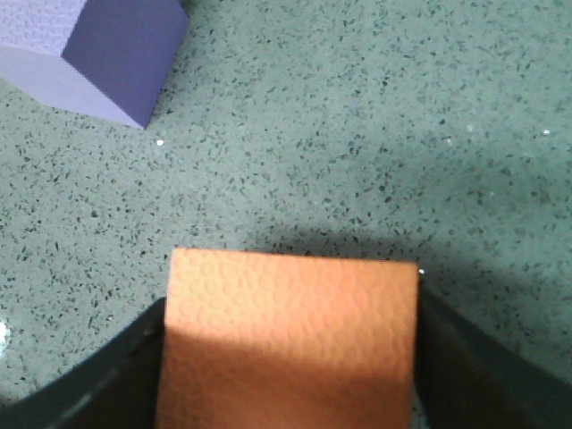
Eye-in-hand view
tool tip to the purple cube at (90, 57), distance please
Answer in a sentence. The purple cube at (90, 57) is located 11.9 centimeters from the end effector's fingertips.
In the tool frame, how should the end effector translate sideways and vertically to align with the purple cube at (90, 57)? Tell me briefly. It's 7.3 centimeters left and 6.4 centimeters up.
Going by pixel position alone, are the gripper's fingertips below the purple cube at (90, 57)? Yes.
